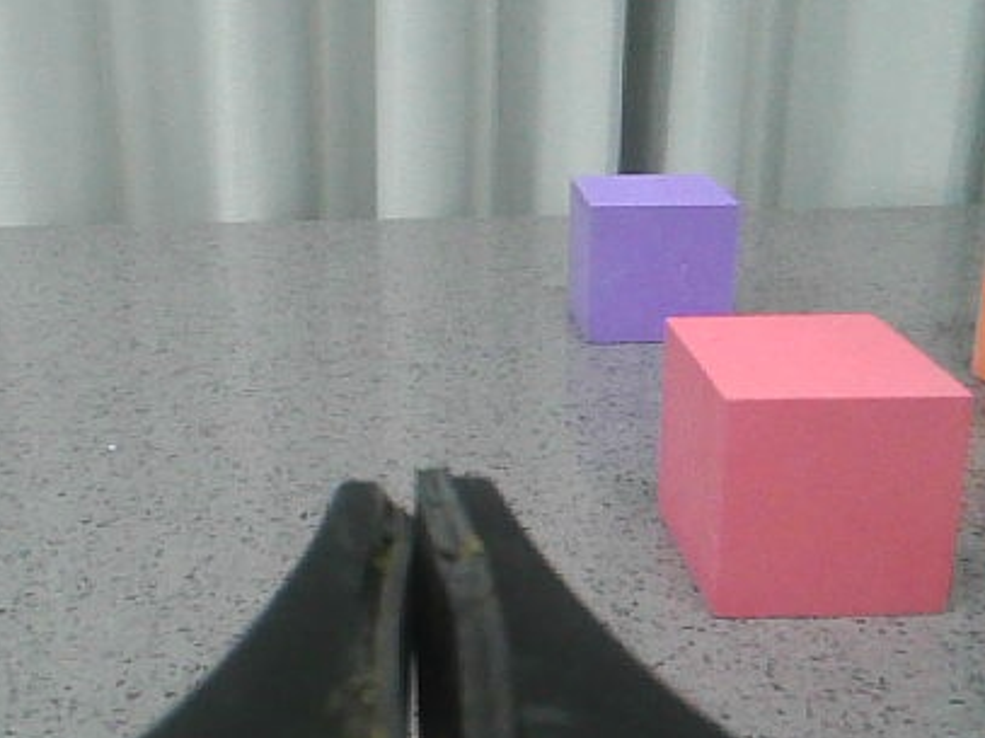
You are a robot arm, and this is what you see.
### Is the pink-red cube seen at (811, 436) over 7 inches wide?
Nope.

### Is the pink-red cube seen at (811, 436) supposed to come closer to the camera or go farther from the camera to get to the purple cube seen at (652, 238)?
Farther.

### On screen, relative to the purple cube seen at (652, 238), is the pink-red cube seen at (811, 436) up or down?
Down.

